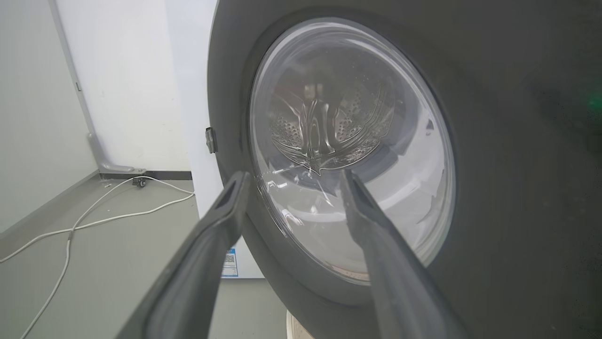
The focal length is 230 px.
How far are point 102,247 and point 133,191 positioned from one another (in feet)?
1.161

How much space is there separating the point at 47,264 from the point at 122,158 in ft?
1.779

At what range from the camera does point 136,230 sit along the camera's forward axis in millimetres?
841

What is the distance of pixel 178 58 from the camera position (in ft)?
1.282

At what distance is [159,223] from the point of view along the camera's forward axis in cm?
87.7

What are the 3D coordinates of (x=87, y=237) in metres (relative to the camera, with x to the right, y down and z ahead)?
(-0.763, 0.270, 0.793)

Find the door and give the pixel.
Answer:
[517,141]

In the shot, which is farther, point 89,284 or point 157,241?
point 157,241

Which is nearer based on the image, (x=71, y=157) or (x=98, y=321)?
(x=98, y=321)

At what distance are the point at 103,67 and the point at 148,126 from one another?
280 millimetres

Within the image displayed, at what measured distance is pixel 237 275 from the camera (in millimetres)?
636

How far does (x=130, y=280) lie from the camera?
0.652 metres

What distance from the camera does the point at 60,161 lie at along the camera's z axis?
88.0cm

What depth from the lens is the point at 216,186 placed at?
19.74 inches

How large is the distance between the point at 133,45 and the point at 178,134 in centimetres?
38.5

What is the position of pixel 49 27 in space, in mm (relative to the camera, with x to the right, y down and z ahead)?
(-912, -491, 769)

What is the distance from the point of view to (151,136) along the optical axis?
1.049 metres

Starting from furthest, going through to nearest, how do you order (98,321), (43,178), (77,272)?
1. (43,178)
2. (77,272)
3. (98,321)
